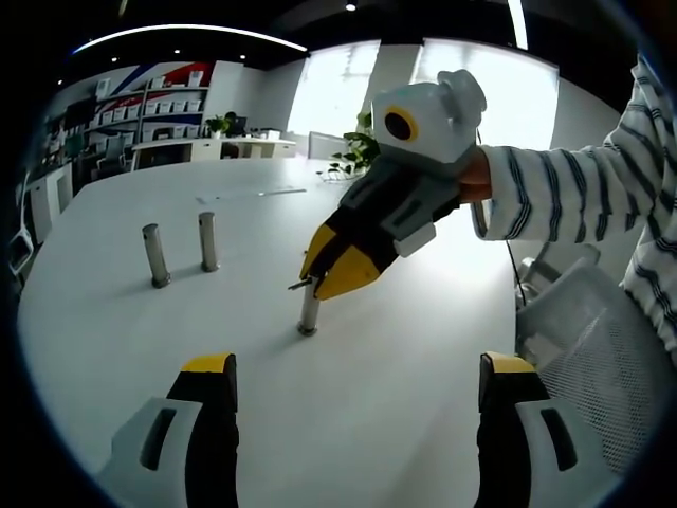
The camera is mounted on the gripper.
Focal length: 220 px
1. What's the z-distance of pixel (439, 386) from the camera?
~16.6 cm
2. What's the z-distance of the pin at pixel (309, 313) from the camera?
~17.9 cm
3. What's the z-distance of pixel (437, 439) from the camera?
~12.0 cm
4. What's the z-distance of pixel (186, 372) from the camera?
~6.6 cm
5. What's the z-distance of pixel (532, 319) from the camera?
~26.9 cm
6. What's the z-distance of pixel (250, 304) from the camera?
~20.0 cm
